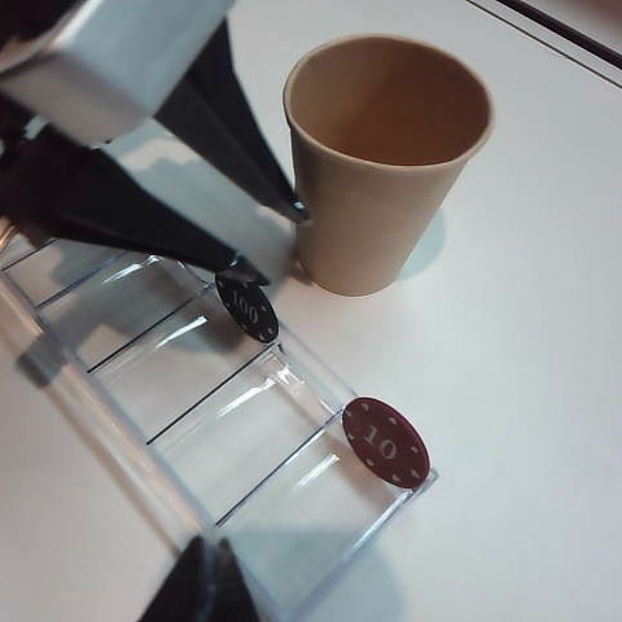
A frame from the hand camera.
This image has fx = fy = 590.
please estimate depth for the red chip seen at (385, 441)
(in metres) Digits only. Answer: 0.218
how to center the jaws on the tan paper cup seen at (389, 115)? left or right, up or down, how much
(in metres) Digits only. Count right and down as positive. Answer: [0.059, -0.019]
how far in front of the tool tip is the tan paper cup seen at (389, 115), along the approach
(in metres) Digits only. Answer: 0.203
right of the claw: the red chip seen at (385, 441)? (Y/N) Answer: Y
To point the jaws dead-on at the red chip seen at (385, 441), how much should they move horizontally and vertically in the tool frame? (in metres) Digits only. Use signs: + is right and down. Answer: [0.051, 0.074]
